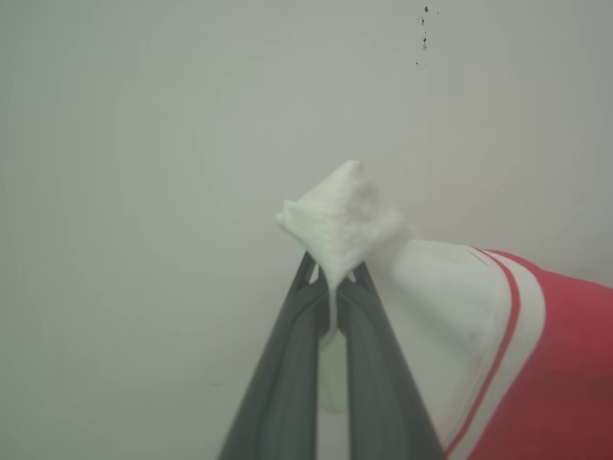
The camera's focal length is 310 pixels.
depth from camera for the point at 384,116
Measure in millimeters. Answer: roughly 408 mm
Less than 200 mm between the lens and the point at 182,145? Answer: nope
Out of the pale wall at 128,128 and the point at 388,96, which one is the farther away? Answer: the point at 388,96
